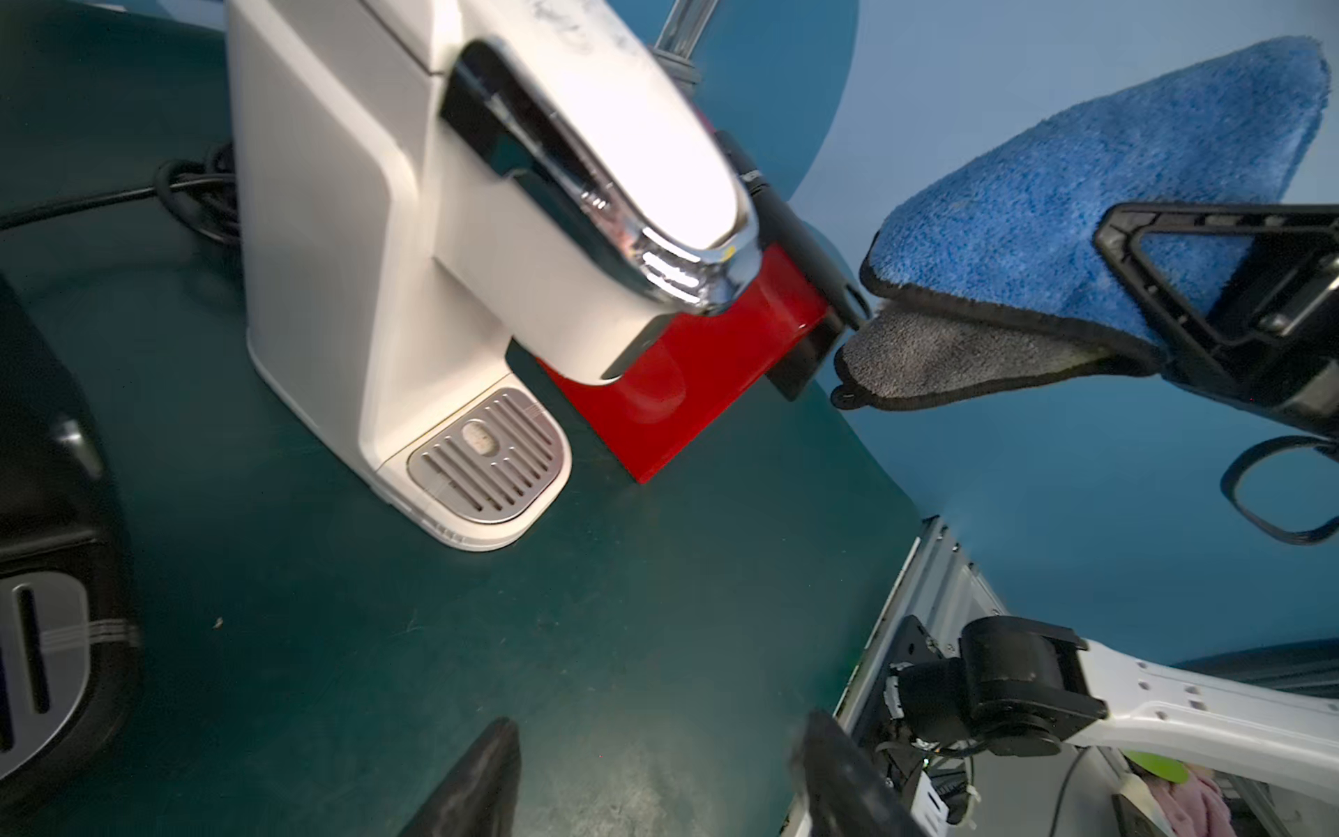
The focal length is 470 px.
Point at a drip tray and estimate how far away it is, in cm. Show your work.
Location: (490, 463)
Edge pixels: (440, 502), (551, 420)
Size in the image = sqrt((551 - 440)^2 + (502 - 420)^2) = 138 px
True size: about 8.9 cm
Depth = focal length * true size / size in the image = 470 * 8.9 / 138 = 30.3 cm
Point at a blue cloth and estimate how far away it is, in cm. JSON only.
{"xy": [1206, 134], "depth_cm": 17.1}
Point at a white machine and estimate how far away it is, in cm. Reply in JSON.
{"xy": [490, 184], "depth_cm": 15.6}
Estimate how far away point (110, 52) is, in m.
0.30
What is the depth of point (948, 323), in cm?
21.2
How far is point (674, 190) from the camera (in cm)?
15.5
